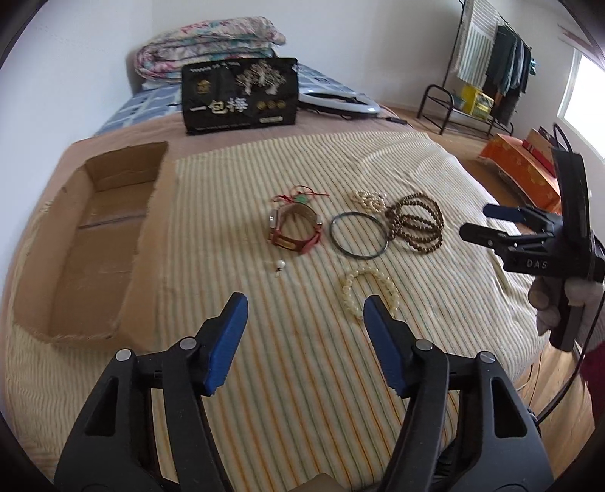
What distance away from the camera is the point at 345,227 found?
10.71 inches

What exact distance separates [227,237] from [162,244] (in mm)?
74

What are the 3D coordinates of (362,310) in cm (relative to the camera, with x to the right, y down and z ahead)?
(5.5, 6.7, 20.8)

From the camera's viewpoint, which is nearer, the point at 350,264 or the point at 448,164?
the point at 350,264

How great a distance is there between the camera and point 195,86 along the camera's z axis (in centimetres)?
34.0

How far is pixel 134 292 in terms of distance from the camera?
5.19 inches

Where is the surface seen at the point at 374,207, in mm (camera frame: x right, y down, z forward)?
(93, -41, 292)

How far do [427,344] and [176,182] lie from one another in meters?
0.343

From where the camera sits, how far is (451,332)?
19.4 centimetres

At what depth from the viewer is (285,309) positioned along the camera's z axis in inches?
7.86

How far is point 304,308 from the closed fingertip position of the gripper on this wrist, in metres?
0.077

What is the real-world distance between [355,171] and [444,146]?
1.546 meters

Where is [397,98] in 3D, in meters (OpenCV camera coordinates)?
(0.880, -1.314, 1.770)

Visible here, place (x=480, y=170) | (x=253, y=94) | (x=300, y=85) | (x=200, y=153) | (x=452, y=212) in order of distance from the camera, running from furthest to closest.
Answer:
(x=480, y=170) → (x=300, y=85) → (x=253, y=94) → (x=200, y=153) → (x=452, y=212)

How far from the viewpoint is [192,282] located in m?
0.204

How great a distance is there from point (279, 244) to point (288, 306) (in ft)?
0.221

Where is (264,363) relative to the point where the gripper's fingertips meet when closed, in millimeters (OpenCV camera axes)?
(-30, 65, 37)

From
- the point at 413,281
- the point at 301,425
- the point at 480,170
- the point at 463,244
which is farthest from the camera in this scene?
the point at 480,170

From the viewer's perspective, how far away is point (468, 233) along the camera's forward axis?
0.606 feet

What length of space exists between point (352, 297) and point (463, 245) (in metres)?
0.196

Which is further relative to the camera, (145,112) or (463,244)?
(145,112)

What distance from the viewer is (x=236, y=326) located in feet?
0.310

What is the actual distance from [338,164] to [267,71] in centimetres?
24.6

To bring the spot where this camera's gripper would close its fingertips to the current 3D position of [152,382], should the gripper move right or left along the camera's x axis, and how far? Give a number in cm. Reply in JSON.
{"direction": "left", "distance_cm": 5.4}

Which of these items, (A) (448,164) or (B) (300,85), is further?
(B) (300,85)

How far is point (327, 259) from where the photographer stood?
239mm

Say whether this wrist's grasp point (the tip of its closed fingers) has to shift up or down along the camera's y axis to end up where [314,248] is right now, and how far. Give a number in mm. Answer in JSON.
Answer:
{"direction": "up", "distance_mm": 25}
